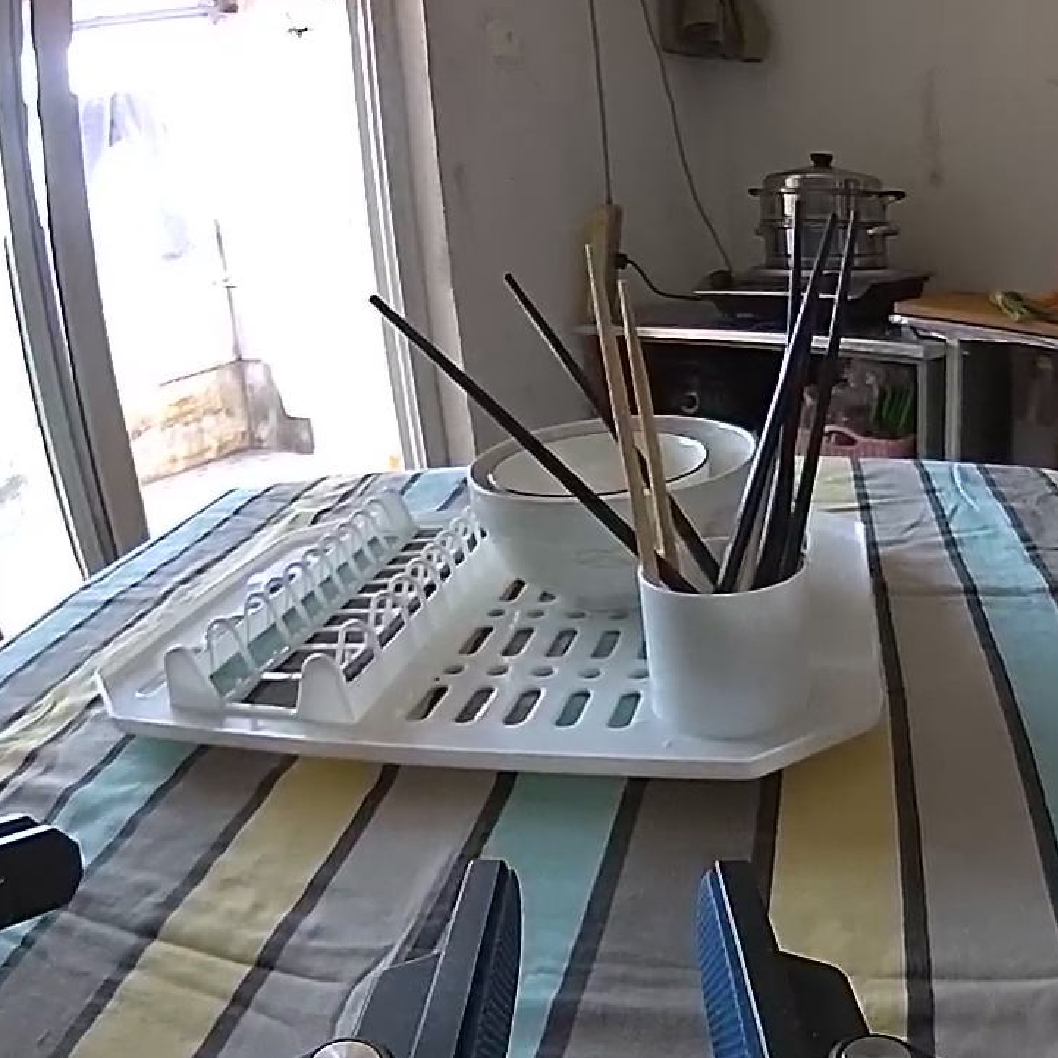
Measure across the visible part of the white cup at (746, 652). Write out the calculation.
True span ≈ 6.4 cm
Opposite edges: (647, 661), (809, 647)
Span in the image = sqrt((809 - 647)^2 + (661 - 647)^2) = 163 px
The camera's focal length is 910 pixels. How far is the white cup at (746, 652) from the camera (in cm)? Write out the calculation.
Distance = focal length * true span / span in the image = 910 * 6.4 / 163 = 35.7 cm
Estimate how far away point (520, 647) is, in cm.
45.5
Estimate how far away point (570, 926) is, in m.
0.284
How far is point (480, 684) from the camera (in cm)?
41.9
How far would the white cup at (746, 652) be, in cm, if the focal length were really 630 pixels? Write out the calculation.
Distance = focal length * true span / span in the image = 630 * 6.4 / 163 = 24.7 cm
